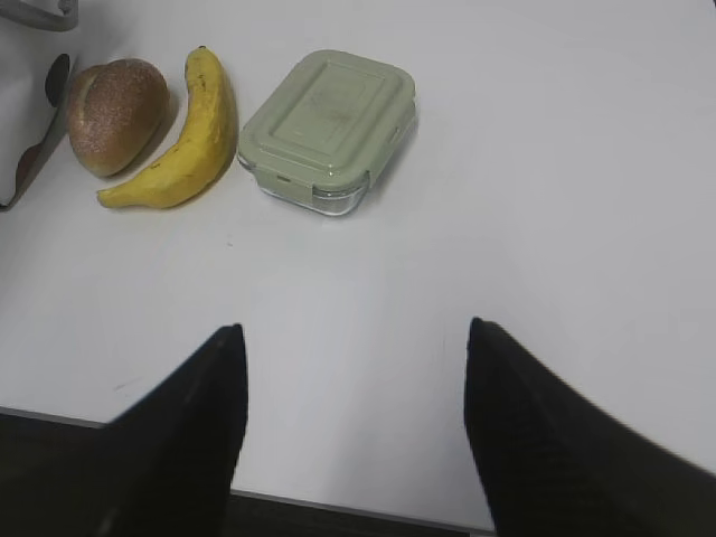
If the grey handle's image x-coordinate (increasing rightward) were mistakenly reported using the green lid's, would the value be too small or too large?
too large

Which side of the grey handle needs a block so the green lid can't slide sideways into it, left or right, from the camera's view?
right

